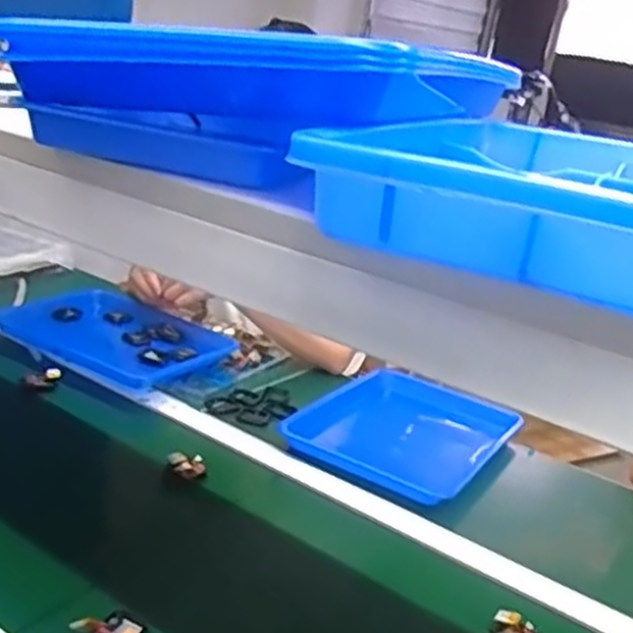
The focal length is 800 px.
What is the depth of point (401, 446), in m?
1.105
